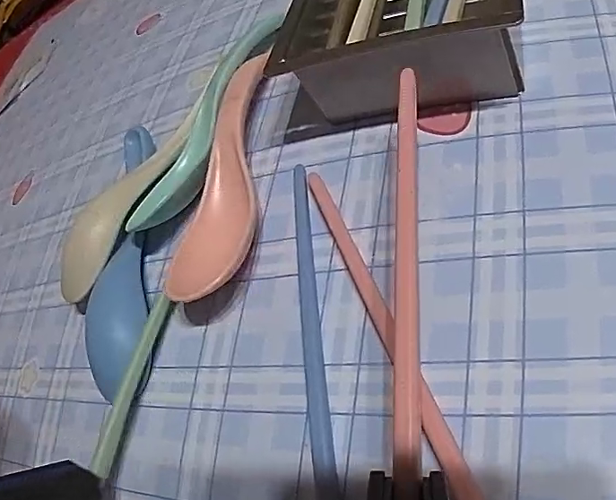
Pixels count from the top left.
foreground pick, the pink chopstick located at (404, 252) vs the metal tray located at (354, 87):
pink chopstick
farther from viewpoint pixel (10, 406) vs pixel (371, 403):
pixel (10, 406)
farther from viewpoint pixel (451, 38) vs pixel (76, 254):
pixel (76, 254)
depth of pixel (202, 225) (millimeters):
220
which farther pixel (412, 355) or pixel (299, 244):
pixel (299, 244)
